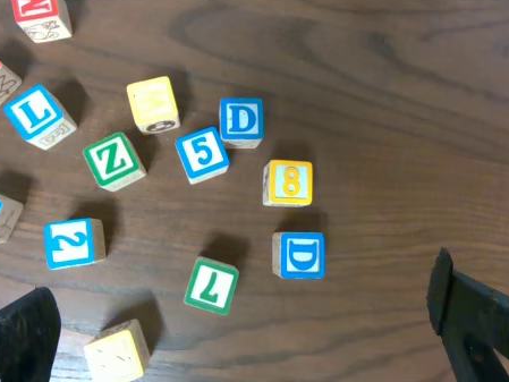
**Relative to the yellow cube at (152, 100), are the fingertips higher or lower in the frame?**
lower

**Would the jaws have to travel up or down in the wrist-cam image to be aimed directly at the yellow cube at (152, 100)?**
up

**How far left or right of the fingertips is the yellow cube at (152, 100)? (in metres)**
left 0.060 m

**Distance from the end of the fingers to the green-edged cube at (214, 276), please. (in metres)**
0.154 m

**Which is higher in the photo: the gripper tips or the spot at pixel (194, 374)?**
the gripper tips

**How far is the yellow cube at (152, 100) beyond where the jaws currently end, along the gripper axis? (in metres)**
0.185 m

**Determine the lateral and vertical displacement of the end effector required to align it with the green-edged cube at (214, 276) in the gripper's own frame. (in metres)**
left 0.015 m, down 0.091 m

